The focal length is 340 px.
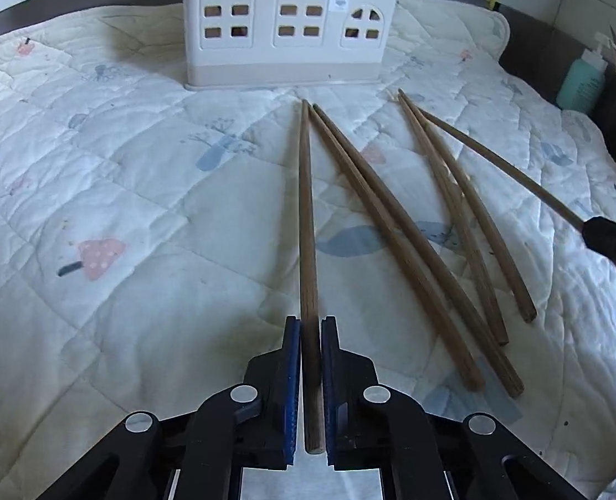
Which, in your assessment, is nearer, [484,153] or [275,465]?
[275,465]

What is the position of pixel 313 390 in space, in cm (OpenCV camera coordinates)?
(0.2, 5.0, 11.3)

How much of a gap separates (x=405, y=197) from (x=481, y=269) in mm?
63

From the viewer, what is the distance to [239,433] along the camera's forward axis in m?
0.069

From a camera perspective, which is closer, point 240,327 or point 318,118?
point 240,327

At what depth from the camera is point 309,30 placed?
249 millimetres

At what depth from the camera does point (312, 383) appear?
11.4 cm

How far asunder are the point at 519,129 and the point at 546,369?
270 mm

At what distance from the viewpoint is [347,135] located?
23.7cm

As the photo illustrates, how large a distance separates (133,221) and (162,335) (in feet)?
0.229

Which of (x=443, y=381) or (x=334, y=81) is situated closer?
(x=443, y=381)

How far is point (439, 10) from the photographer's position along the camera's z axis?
1.221ft

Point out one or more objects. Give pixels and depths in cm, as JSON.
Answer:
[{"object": "white windowed holder", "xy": [285, 15], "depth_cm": 23.2}]

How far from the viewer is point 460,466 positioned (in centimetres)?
6.1

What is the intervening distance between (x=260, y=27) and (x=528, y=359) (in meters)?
0.297

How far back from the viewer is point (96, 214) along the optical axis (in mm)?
165

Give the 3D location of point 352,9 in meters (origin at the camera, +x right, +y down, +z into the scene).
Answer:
(0.038, -0.209, 0.242)

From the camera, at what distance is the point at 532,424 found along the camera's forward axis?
115mm
